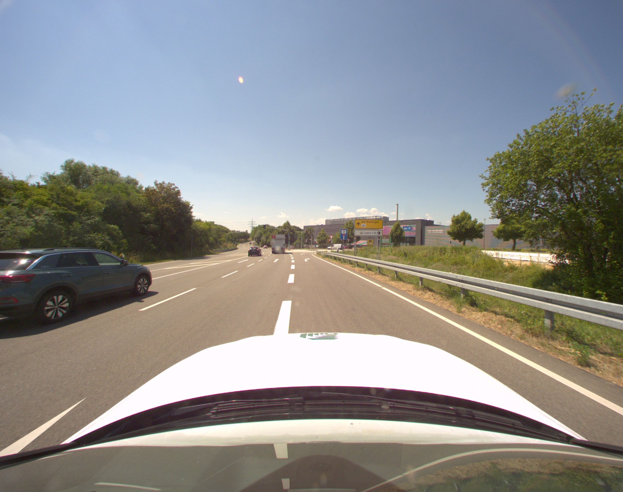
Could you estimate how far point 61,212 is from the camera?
18.9 m

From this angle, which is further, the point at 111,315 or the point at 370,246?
the point at 370,246

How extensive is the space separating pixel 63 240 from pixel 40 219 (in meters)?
2.48

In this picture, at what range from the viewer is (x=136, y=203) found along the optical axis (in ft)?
86.8

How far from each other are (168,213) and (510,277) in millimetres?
41034

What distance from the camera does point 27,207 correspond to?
16081 mm

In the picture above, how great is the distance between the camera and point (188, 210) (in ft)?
125

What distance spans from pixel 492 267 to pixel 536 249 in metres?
4.56

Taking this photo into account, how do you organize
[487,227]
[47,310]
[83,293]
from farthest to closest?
1. [487,227]
2. [83,293]
3. [47,310]

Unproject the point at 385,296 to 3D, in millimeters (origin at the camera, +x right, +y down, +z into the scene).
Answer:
(2038, 1492, 6782)

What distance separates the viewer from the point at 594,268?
8989 mm

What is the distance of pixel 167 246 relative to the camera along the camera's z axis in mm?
34150

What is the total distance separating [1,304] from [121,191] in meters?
41.9

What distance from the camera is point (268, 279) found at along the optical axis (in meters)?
10.8

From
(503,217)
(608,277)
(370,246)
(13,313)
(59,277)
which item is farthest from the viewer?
(370,246)

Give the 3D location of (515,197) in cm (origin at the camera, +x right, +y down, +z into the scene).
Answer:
(991, -229, 1155)

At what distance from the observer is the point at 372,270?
13354mm

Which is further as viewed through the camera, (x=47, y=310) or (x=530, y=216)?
(x=530, y=216)

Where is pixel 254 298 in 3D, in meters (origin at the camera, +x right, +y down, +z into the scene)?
(-1.79, 1.58, 6.86)

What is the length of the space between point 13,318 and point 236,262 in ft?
60.3

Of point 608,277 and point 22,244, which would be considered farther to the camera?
point 22,244

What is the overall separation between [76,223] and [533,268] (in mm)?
32010

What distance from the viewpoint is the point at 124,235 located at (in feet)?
84.7
